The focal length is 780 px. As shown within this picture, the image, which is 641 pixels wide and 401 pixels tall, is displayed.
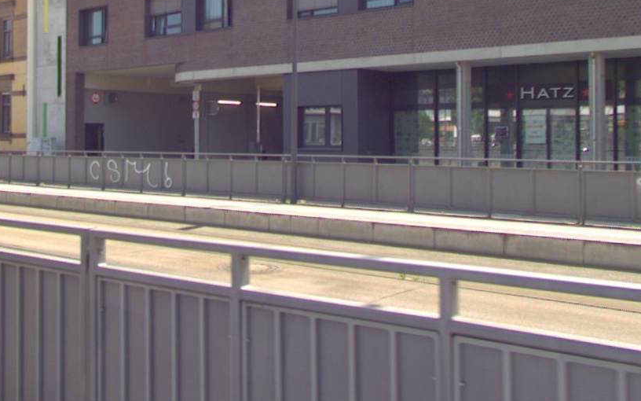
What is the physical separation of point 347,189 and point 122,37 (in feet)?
68.0

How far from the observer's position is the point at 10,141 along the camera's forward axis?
38063 mm

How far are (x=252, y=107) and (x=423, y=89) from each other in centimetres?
1143

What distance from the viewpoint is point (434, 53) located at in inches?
957

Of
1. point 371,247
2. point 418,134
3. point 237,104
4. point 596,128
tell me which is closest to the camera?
point 371,247

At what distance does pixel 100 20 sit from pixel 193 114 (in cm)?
608

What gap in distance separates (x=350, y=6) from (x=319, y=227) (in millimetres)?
14962

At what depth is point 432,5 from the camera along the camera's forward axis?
952 inches

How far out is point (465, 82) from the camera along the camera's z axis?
79.4ft

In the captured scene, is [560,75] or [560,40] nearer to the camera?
[560,40]

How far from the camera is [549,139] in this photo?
24.8 m

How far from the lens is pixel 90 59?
33.8m

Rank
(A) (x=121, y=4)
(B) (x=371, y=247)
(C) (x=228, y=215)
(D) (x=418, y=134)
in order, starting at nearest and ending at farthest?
(B) (x=371, y=247), (C) (x=228, y=215), (D) (x=418, y=134), (A) (x=121, y=4)

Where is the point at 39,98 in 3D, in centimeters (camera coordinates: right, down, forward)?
(-1375, -475, 3679)

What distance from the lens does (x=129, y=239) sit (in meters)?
12.2

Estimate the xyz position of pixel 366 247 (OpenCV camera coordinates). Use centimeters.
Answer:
(64, 65, 1187)

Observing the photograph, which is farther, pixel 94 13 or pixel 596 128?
pixel 94 13

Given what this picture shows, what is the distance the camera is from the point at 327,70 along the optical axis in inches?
1041

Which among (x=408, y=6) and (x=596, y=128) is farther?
(x=408, y=6)

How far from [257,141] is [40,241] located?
25275 millimetres

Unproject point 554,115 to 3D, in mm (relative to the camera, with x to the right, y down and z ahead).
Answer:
(6964, -2527, 24827)

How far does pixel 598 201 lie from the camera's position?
12.5m

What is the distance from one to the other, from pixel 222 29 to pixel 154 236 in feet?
59.8
